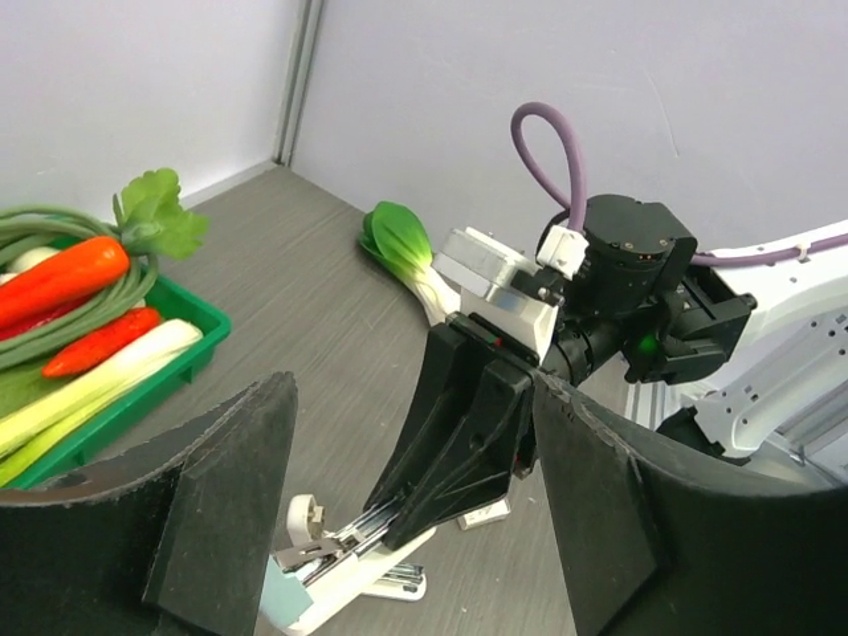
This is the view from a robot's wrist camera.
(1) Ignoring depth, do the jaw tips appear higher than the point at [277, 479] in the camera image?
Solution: yes
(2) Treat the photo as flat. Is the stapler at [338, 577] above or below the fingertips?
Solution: below
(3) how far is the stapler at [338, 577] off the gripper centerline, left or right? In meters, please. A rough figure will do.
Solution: 0.04 left
